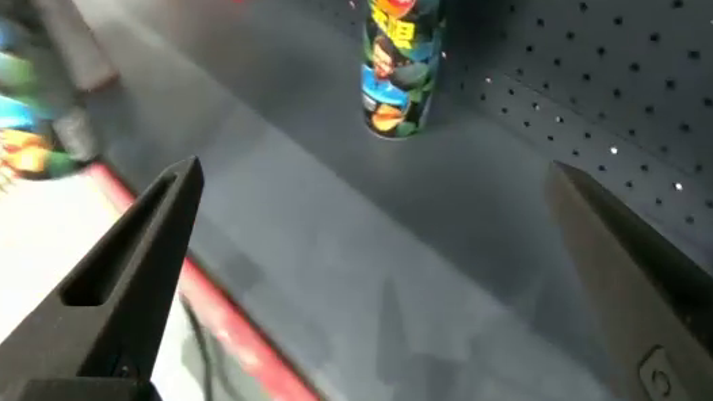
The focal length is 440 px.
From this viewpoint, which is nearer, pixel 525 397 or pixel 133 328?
pixel 133 328

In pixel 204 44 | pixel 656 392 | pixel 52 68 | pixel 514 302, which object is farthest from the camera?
pixel 204 44

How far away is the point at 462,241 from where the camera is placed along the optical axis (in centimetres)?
39.1

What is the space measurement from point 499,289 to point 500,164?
0.415 feet

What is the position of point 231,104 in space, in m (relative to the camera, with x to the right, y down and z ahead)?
(-0.135, -0.103, 0.468)

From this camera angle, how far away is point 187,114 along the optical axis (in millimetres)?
460

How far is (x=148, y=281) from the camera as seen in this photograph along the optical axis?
0.087 meters

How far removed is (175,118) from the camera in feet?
1.502

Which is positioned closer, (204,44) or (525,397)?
(525,397)

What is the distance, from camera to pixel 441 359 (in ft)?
1.117

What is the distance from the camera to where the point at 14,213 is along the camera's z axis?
400mm

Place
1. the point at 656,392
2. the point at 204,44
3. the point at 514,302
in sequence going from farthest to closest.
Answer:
1. the point at 204,44
2. the point at 514,302
3. the point at 656,392

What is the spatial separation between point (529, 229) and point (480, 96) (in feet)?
0.449

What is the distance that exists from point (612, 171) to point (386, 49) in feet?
0.730

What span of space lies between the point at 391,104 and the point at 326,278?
0.523ft

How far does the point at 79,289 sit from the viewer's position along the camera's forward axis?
0.259 ft

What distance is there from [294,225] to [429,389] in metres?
0.171

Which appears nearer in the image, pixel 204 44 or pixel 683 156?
pixel 683 156

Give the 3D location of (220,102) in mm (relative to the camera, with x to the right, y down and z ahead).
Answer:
(-147, -106, 470)

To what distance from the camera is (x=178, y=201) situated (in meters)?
0.103

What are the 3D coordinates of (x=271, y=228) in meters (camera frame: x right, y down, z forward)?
(-0.076, 0.024, 0.392)

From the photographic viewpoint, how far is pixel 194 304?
36.4 cm

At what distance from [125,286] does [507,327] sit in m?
0.329
